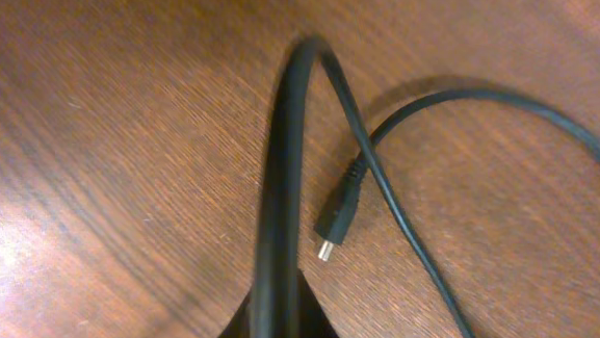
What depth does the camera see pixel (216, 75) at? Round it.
The depth is 18 centimeters.

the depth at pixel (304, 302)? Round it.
That's 7 centimeters.

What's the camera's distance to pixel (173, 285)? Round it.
That's 18 centimeters.

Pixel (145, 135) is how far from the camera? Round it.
Somewhere near 18 centimeters.

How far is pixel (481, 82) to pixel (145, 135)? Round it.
19 centimeters

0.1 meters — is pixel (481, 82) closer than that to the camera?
No.

